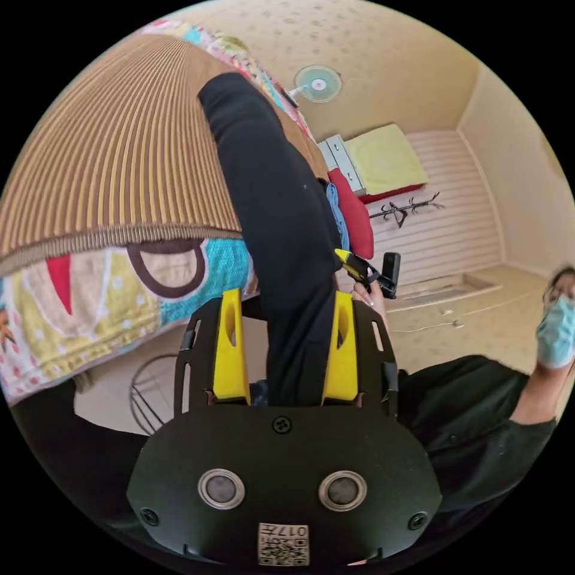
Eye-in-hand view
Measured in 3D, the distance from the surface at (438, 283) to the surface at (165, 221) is 3.01 meters.
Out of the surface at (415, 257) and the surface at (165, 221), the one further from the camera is the surface at (415, 257).
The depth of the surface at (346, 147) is 1.73 meters.
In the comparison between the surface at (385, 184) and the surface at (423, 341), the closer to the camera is the surface at (423, 341).
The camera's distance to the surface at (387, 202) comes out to 1.99 meters.
